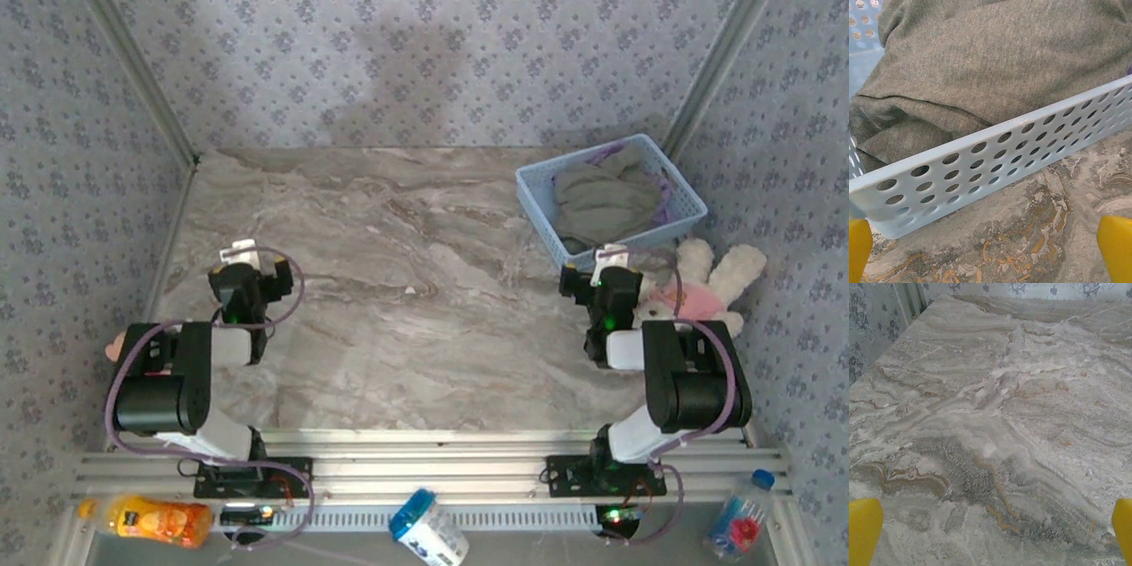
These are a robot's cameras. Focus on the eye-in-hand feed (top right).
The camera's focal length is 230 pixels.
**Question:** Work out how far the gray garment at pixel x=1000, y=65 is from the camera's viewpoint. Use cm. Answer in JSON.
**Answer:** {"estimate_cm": 12.6}

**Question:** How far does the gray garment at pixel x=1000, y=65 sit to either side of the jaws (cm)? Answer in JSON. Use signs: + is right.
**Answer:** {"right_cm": 0.9}

